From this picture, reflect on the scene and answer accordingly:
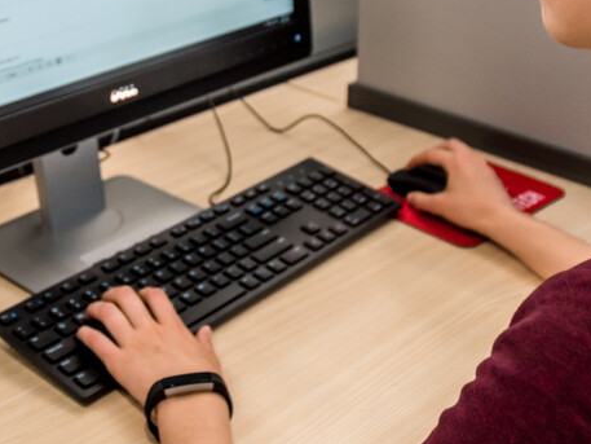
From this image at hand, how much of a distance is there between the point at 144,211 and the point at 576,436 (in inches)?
23.9

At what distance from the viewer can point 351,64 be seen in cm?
152

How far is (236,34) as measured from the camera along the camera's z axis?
104cm

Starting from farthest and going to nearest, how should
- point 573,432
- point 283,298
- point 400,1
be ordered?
1. point 400,1
2. point 283,298
3. point 573,432

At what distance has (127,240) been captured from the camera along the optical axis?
99 centimetres

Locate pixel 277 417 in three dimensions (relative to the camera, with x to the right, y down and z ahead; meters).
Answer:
(-0.02, 0.15, 0.78)

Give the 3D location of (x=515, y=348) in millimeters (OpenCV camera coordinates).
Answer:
(117, 67, 557)

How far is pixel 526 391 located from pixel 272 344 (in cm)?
35

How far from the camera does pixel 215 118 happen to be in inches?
50.9

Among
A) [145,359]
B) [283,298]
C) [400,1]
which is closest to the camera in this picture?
[145,359]

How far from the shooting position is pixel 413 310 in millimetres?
915

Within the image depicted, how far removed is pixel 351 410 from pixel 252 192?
1.05 feet

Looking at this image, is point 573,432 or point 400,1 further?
point 400,1

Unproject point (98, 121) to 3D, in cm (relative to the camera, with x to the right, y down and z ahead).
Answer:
(-19, -10, 94)

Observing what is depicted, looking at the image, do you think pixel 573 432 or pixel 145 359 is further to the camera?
pixel 145 359

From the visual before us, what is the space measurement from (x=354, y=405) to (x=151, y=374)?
0.16 meters

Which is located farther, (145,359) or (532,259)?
(532,259)

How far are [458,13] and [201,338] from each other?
601 mm

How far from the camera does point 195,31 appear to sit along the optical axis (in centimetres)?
100

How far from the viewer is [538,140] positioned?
1201 mm

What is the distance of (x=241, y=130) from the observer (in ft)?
4.17

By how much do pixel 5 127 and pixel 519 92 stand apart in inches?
24.6

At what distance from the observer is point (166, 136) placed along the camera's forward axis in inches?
49.0
